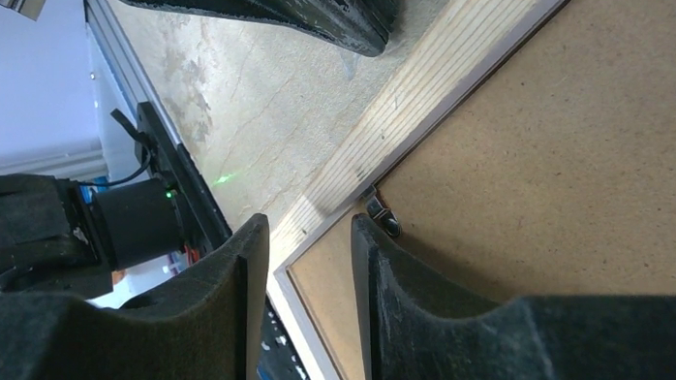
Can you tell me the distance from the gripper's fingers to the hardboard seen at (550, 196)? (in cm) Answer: My estimate: 7.9 cm.
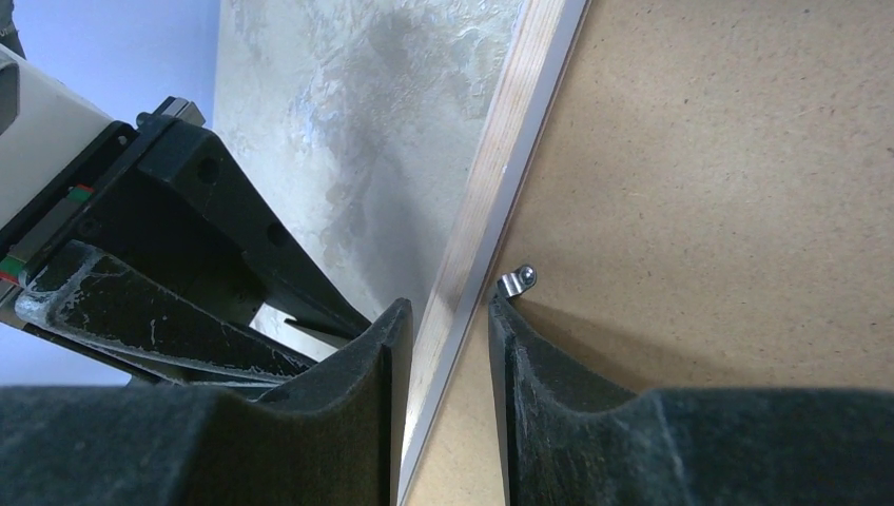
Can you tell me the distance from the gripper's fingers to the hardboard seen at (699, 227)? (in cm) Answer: My estimate: 7.6 cm.
